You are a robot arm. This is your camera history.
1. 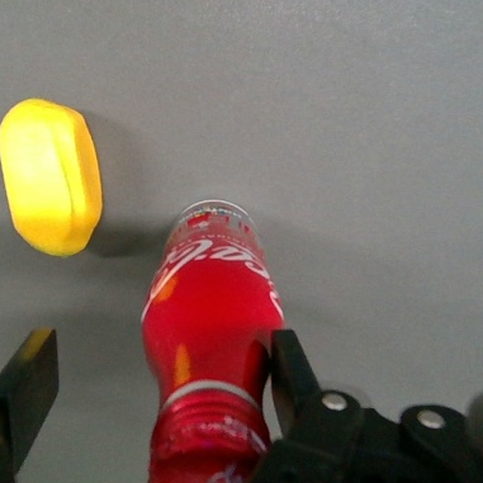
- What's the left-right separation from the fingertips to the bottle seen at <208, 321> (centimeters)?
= 1.6 right
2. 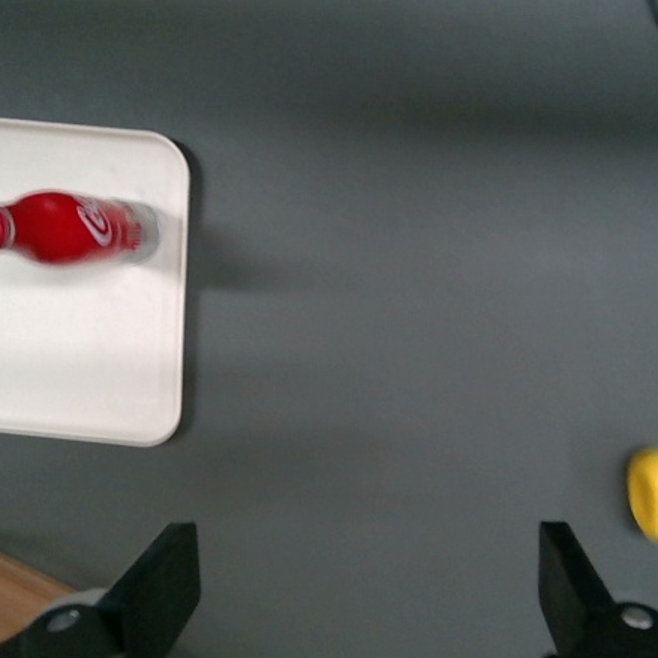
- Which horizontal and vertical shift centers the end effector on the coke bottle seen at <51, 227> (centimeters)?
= 20.8 left and 9.4 up
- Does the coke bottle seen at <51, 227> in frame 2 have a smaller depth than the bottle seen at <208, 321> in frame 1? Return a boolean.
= False
